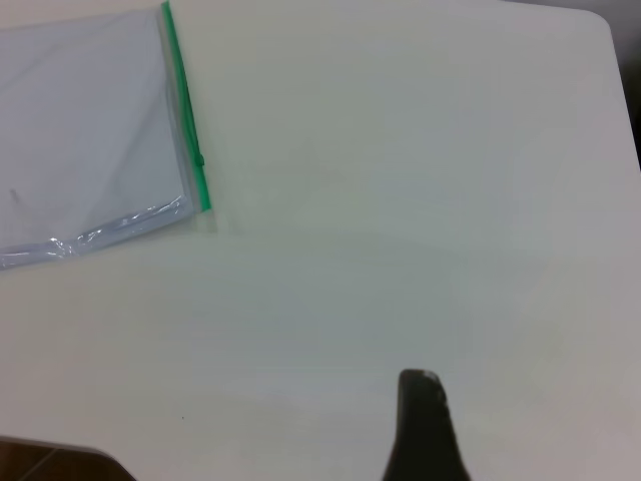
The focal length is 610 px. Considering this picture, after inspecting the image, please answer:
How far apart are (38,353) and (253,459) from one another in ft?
0.626

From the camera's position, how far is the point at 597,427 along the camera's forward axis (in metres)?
0.457

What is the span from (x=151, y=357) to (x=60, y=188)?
0.193m

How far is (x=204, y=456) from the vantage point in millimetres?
442

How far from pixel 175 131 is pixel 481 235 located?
30.8 cm

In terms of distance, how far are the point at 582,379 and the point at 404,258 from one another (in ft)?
0.552

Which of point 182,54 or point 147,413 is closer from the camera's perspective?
point 147,413

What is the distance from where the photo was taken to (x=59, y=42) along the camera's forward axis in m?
0.662

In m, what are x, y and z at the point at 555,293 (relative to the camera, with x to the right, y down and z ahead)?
(0.202, 0.040, 0.516)

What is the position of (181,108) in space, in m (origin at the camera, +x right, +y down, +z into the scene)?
(-0.134, -0.138, 0.616)

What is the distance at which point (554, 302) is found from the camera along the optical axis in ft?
1.677

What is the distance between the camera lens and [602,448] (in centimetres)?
44.9

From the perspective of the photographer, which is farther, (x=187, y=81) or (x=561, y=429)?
(x=187, y=81)

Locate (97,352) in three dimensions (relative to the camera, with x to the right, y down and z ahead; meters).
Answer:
(-0.171, 0.084, 0.483)

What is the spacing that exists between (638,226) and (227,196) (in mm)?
372

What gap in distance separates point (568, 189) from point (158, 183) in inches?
15.02

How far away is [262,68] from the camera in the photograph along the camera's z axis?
0.649m

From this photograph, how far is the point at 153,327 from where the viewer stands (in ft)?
1.622

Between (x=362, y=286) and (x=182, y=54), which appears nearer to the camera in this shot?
(x=362, y=286)

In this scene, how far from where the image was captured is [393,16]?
69.7cm

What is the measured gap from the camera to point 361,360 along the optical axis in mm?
481
